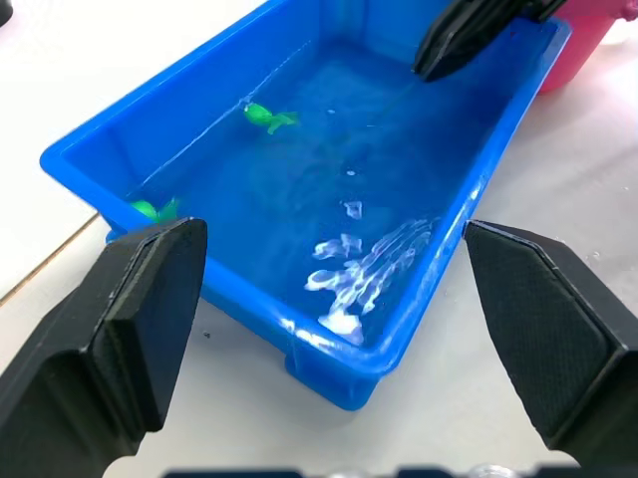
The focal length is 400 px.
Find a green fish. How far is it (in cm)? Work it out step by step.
Position in the image: (257, 115)
Edge pixels: (244, 114), (290, 125)
Size in the image = sqrt((290 - 244)^2 + (125 - 114)^2) = 47 px
True size ≈ 3.4 cm
Depth = focal length * true size / size in the image = 400 * 3.4 / 47 = 28.9 cm
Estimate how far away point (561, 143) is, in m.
0.310
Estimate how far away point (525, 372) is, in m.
0.076
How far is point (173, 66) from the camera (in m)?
0.221
